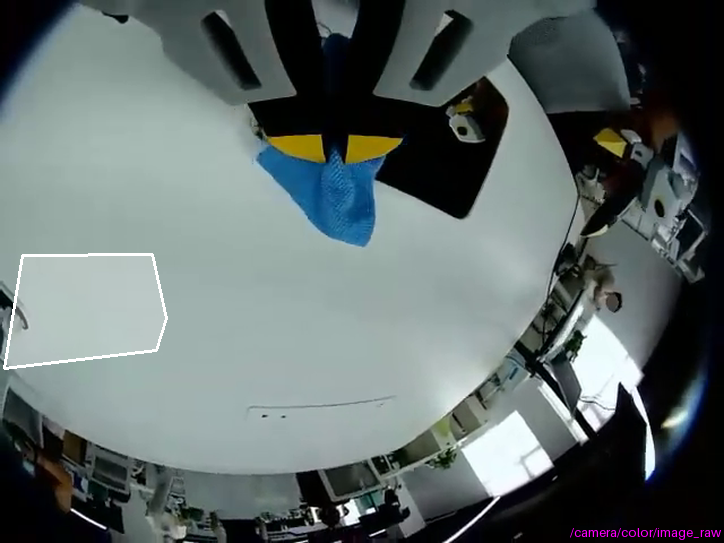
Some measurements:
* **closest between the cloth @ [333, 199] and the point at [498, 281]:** the cloth @ [333, 199]
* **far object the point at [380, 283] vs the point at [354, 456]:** the point at [354, 456]
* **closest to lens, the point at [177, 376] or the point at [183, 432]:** the point at [177, 376]
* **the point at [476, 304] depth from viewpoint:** 35.9 centimetres
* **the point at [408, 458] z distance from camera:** 292.3 centimetres
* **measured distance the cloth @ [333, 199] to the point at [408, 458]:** 437.7 centimetres
